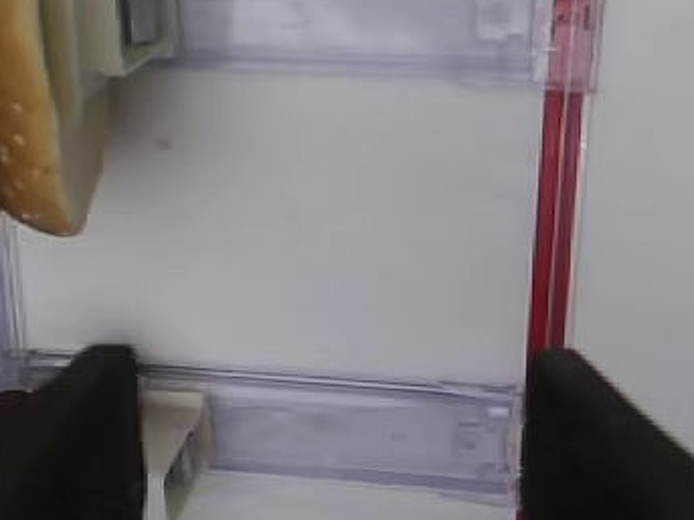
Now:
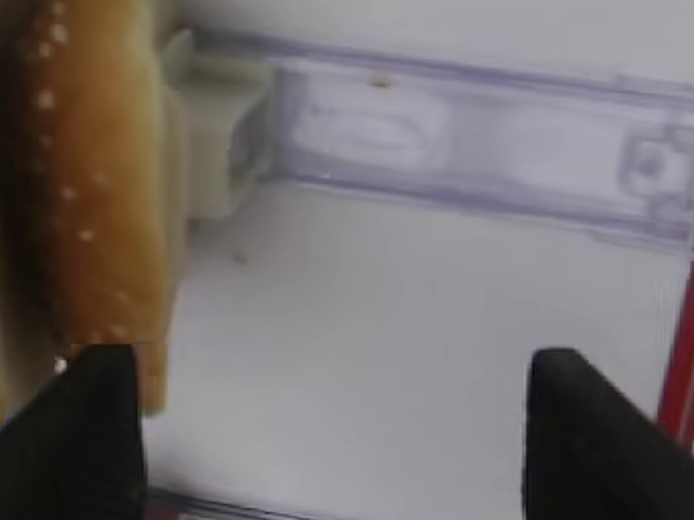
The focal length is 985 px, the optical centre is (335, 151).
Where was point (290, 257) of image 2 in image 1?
[207, 134]
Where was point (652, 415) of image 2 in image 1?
[532, 241]
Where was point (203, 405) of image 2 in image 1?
[151, 278]
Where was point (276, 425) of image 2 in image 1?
[215, 289]
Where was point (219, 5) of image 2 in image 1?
out of view
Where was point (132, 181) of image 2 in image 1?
[13, 7]
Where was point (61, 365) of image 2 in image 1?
out of view
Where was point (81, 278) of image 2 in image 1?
out of view
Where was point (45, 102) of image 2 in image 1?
out of view
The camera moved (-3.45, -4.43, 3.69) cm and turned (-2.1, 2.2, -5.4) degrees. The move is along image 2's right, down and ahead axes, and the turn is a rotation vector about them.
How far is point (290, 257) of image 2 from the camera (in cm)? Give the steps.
In image 1: (207, 134)
Lens distortion: small
With the camera's turn undone = (207, 134) rotated by (2.1, -2.2, 5.4) degrees = (172, 84)
Parallax in y = 84 − 257 = -173 px
Pixels from centre = 84 − 151 = -67 px
Depth = (focal length × move down − pixels from centre × move ahead) ÷ parallax = (985 × (-4.43) − (-67) × 3.69) ÷ (-173) = (-4363.55 − (-247.23)) ÷ (-173) = -4116.32 ÷ (-173) = 23.8 cm
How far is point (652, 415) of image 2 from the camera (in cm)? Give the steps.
In image 1: (532, 241)
Lens distortion: small
With the camera's turn undone = (532, 241) rotated by (2.1, -2.2, 5.4) degrees = (485, 220)
Parallax in y = 220 − 415 = -195 px
Pixels from centre = 220 − 151 = 69 px
Depth = (focal length × move down − pixels from centre × move ahead) ÷ parallax = (985 × (-4.43) − 69 × 3.69) ÷ (-195) = (-4363.55 − 254.61) ÷ (-195) = -4618.16 ÷ (-195) = 23.7 cm
